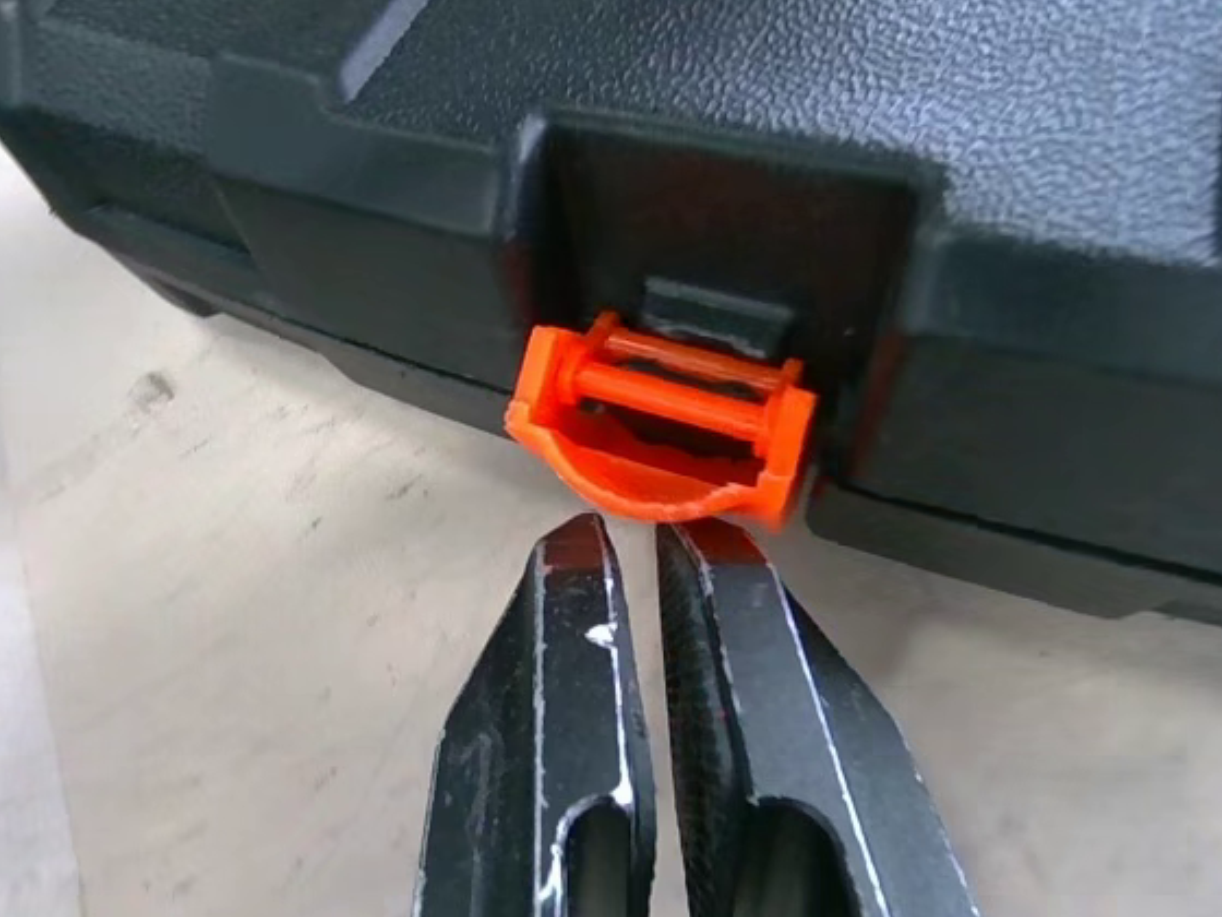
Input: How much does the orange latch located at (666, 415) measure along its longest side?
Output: Estimated 1.1 inches.
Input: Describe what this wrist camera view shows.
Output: A dark plastic case with a textured lid sits on a pale, lightly marked surface. An orange latch hangs open at a recess in the side of the case. Two worn black gripper fingers reach up from the bottom of the view, with their tips close to the latch.
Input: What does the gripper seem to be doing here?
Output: It seems to be working the latch on a case, either opening or closing it.
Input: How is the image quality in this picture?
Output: The scene is bright enough to see clearly, but the picture is a little soft and grainy.
